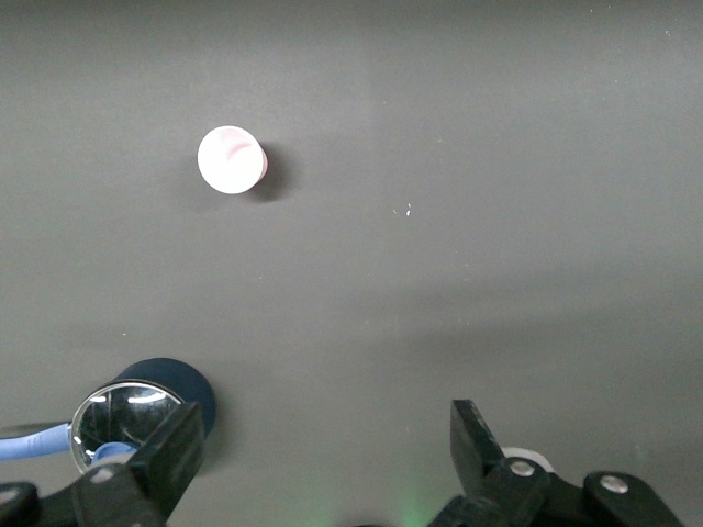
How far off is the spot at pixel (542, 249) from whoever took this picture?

23.7 inches

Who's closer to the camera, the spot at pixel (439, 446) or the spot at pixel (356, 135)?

the spot at pixel (356, 135)

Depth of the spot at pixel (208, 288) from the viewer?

24.0 inches

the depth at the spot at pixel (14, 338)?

24.5 inches

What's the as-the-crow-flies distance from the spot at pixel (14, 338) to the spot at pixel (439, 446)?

25.9 inches

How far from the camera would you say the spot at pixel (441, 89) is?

21.9 inches

